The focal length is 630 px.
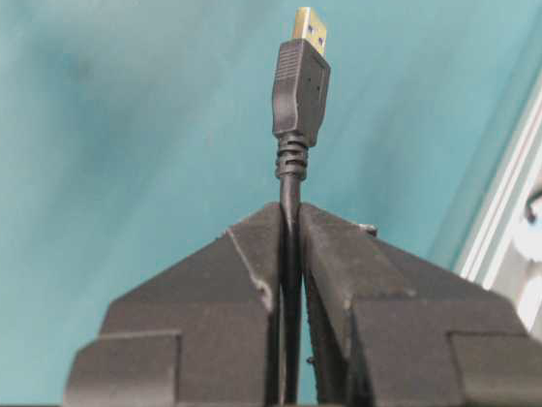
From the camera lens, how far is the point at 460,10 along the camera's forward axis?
267 mm

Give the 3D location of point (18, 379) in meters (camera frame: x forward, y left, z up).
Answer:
(0.195, 0.079, -0.055)

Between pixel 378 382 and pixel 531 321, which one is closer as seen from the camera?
pixel 378 382

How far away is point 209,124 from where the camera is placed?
23.0 cm

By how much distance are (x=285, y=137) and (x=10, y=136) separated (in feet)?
0.354

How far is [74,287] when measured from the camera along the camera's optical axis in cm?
20.6

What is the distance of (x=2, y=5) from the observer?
0.223 meters

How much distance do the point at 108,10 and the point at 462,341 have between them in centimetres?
20.0

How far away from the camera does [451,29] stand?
0.264 m

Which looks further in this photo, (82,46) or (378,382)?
(82,46)

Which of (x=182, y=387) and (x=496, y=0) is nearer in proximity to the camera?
(x=182, y=387)

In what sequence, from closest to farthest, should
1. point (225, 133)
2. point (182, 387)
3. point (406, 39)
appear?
point (182, 387), point (225, 133), point (406, 39)

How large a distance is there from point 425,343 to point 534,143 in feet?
0.616

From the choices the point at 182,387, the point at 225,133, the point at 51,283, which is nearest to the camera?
the point at 182,387

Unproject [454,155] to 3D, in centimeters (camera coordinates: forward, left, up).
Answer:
(25.0, -7.2, 1.9)

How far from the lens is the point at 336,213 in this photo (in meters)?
0.233

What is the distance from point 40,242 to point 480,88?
0.181m

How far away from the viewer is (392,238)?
9.26 inches

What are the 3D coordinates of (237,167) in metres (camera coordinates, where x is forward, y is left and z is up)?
(0.229, 0.012, 0.013)

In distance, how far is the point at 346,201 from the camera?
23.5 cm

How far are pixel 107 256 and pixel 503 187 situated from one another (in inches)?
5.77

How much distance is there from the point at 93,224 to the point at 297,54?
0.096 meters

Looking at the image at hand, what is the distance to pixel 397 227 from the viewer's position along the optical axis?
0.777 ft
